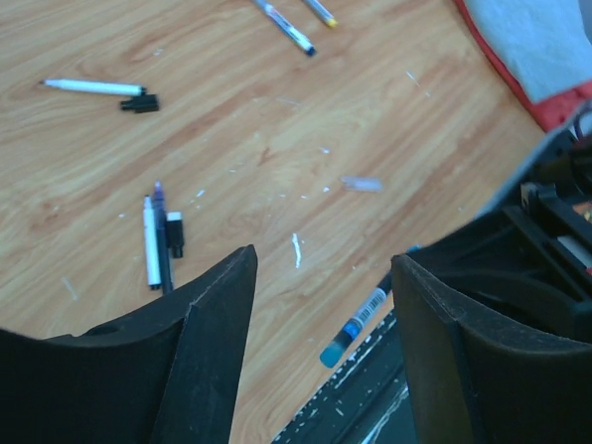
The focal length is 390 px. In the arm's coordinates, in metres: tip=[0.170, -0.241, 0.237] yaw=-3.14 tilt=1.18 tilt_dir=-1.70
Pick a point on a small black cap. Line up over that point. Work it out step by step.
Small black cap: at (144, 103)
Where the gripper would land: (250, 295)
Offset right in the image ≈ -0.113 m
Offset up in the image ≈ 0.168 m
Image right, in the arm's axes = (cos(yaw), sin(yaw)) = (cos(-3.14), sin(-3.14)) = (-1.000, -0.002)
Image up, in the arm's axes = (-sin(yaw), cos(yaw)) = (0.002, -1.000)
Move = offset right × image right + offset up × image up = -0.113 × (-1.000, -0.002) + 0.168 × (0.002, -1.000) = (0.113, -0.168) m
Target = tip + move = (0.170, -0.241) + (0.113, -0.168) = (0.283, -0.409) m
Length of the move = √(0.113² + (-0.168)²) = 0.202 m
Lined up before the move (within 0.02 m)? 0.202 ≥ 0.02, so no
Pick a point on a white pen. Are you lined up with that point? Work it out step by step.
White pen: at (149, 211)
Where the gripper would land: (250, 295)
Offset right in the image ≈ -0.095 m
Offset up in the image ≈ 0.068 m
Image right, in the arm's axes = (cos(yaw), sin(yaw)) = (cos(-3.14), sin(-3.14)) = (-1.000, -0.002)
Image up, in the arm's axes = (-sin(yaw), cos(yaw)) = (0.002, -1.000)
Move = offset right × image right + offset up × image up = -0.095 × (-1.000, -0.002) + 0.068 × (0.002, -1.000) = (0.095, -0.068) m
Target = tip + move = (0.170, -0.241) + (0.095, -0.068) = (0.265, -0.309) m
Length of the move = √(0.095² + (-0.068)²) = 0.117 m
Lined up (within 0.02 m)? 0.117 ≥ 0.02, so no
